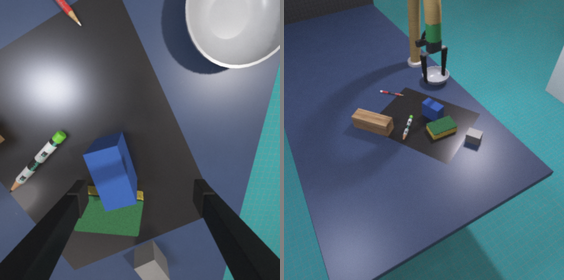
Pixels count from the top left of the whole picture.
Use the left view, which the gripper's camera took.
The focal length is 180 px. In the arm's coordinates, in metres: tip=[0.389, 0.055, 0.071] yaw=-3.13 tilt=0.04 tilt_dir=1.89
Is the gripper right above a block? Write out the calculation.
Block: at (112, 171)
Spot straight below the gripper: (139, 134)
Gap right in the image ≈ -0.034 m
Gap up in the image ≈ -0.031 m
Image right, in the arm's axes = (cos(yaw), sin(yaw)) = (cos(-3.13), sin(-3.13)) = (-1.000, -0.012)
Image up, in the arm's axes = (-sin(yaw), cos(yaw)) = (0.012, -1.000)
Move = gap right * image right + gap up * image up = -0.034 * (-1.000, -0.012) + (-0.031) * (0.012, -1.000) = (0.034, 0.031) m
Goal = tip + move = (0.389, 0.055) + (0.034, 0.031) = (0.423, 0.086) m
Distance to move = sqrt(0.034^2 + 0.031^2) = 0.046 m
Lined up (within 0.02 m)? 0.046 >= 0.02, so no
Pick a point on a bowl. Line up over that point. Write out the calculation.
Bowl: at (234, 30)
Spot straight below the gripper: (139, 134)
Gap right in the image ≈ 0.130 m
Gap up in the image ≈ 0.148 m
Image right, in the arm's axes = (cos(yaw), sin(yaw)) = (cos(-3.13), sin(-3.13)) = (-1.000, -0.012)
Image up, in the arm's axes = (-sin(yaw), cos(yaw)) = (0.012, -1.000)
Move = gap right * image right + gap up * image up = 0.130 * (-1.000, -0.012) + 0.148 * (0.012, -1.000) = (-0.128, -0.150) m
Goal = tip + move = (0.389, 0.055) + (-0.128, -0.150) = (0.261, -0.095) m
Distance to move = sqrt((-0.128)^2 + (-0.150)^2) = 0.197 m
Lined up before moving (within 0.02 m)? 0.197 >= 0.02, so no
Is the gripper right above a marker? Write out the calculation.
Marker: at (39, 159)
Spot straight below the gripper: (139, 134)
Gap right in the image ≈ -0.159 m
Gap up in the image ≈ -0.036 m
Image right, in the arm's axes = (cos(yaw), sin(yaw)) = (cos(-3.13), sin(-3.13)) = (-1.000, -0.012)
Image up, in the arm's axes = (-sin(yaw), cos(yaw)) = (0.012, -1.000)
Move = gap right * image right + gap up * image up = -0.159 * (-1.000, -0.012) + (-0.036) * (0.012, -1.000) = (0.159, 0.038) m
Goal = tip + move = (0.389, 0.055) + (0.159, 0.038) = (0.548, 0.093) m
Distance to move = sqrt(0.159^2 + 0.038^2) = 0.163 m
Lined up (within 0.02 m)? 0.163 >= 0.02, so no
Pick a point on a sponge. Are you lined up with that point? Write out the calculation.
Sponge: at (110, 219)
Spot straight below the gripper: (139, 134)
Gap right in the image ≈ -0.049 m
Gap up in the image ≈ -0.138 m
Image right, in the arm's axes = (cos(yaw), sin(yaw)) = (cos(-3.13), sin(-3.13)) = (-1.000, -0.012)
Image up, in the arm's axes = (-sin(yaw), cos(yaw)) = (0.012, -1.000)
Move = gap right * image right + gap up * image up = -0.049 * (-1.000, -0.012) + (-0.138) * (0.012, -1.000) = (0.047, 0.139) m
Goal = tip + move = (0.389, 0.055) + (0.047, 0.139) = (0.436, 0.194) m
Distance to move = sqrt(0.047^2 + 0.139^2) = 0.147 m
Lined up (within 0.02 m)? 0.147 >= 0.02, so no
